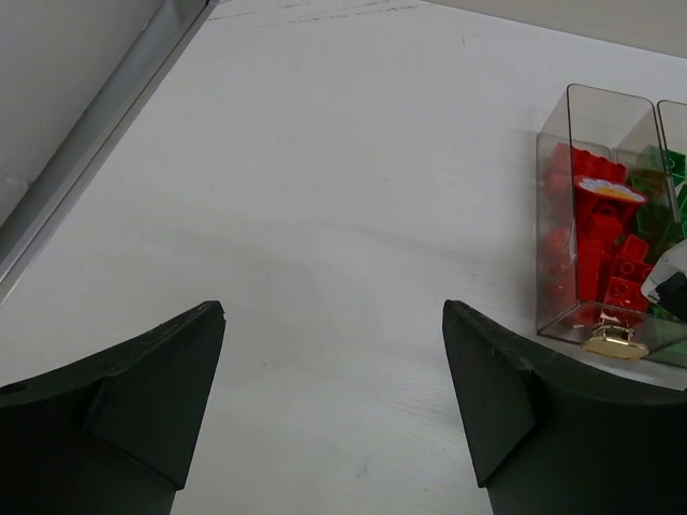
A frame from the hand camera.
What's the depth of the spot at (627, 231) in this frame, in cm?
35.0
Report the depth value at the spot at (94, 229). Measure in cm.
34.0
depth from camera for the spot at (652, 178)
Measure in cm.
34.7
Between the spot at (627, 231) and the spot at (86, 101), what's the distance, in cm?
57.0
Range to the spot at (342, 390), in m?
0.293
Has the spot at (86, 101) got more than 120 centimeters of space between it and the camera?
No.
